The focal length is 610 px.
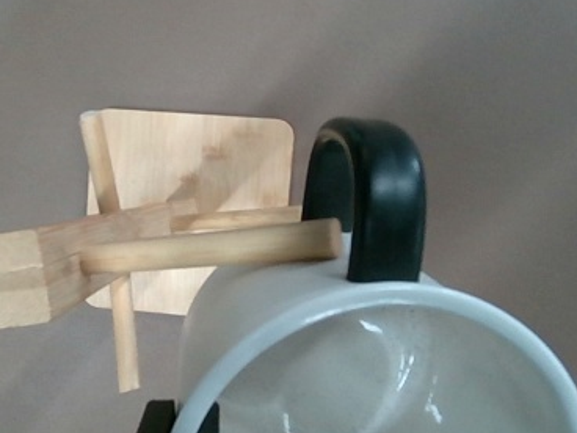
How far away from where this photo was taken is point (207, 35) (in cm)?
48.3

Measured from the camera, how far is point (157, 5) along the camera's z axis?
48.1cm

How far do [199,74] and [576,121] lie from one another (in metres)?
0.294

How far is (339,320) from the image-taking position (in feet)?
0.695

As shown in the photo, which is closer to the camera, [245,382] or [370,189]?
[370,189]

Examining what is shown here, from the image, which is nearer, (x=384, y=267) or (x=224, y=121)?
(x=384, y=267)

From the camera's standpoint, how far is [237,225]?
45.2 cm

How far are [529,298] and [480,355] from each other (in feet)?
1.156

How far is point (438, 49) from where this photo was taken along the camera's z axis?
48.8 centimetres

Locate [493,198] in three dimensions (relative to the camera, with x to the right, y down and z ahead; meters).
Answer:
(0.158, -0.014, 0.496)

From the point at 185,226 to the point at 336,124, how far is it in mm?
271

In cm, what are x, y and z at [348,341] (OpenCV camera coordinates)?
(2.0, 4.3, 21.3)

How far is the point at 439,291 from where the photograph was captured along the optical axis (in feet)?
0.438

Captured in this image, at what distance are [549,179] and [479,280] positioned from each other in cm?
9.4

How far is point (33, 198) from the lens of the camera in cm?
48.7

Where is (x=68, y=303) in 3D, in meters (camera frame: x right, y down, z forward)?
(-0.064, 0.026, 0.171)

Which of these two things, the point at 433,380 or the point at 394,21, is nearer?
the point at 433,380

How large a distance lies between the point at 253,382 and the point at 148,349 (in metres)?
0.309

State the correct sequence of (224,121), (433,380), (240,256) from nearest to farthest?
(240,256), (433,380), (224,121)

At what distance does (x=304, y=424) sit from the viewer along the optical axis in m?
0.214

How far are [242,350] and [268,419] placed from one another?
0.097 m

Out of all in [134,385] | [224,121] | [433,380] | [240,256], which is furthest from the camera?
[224,121]

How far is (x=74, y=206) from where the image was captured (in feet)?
1.603
